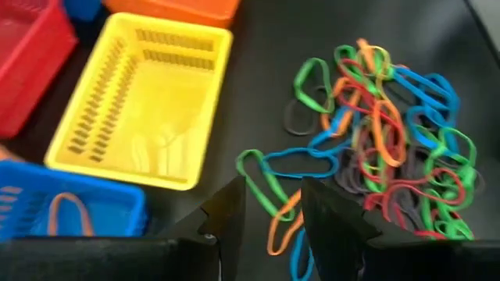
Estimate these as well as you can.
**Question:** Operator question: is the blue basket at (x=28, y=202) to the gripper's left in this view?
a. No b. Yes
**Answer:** b

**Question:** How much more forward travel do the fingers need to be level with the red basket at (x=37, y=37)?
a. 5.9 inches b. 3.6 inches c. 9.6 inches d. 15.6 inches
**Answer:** a

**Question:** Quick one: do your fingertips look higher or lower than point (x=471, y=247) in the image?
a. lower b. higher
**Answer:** b

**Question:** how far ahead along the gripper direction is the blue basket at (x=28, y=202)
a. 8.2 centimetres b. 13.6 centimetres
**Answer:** a

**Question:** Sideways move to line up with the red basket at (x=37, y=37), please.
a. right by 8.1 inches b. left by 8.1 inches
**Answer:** b

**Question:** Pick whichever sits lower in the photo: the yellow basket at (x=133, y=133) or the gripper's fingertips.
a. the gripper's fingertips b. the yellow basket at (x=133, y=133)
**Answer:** a

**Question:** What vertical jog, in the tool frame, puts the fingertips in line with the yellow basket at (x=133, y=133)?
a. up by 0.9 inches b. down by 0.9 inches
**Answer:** b

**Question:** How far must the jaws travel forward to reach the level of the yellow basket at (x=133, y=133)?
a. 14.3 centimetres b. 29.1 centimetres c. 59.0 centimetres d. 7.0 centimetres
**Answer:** a

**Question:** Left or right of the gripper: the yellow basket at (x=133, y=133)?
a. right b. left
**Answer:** b

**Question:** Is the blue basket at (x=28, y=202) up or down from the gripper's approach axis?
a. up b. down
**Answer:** b

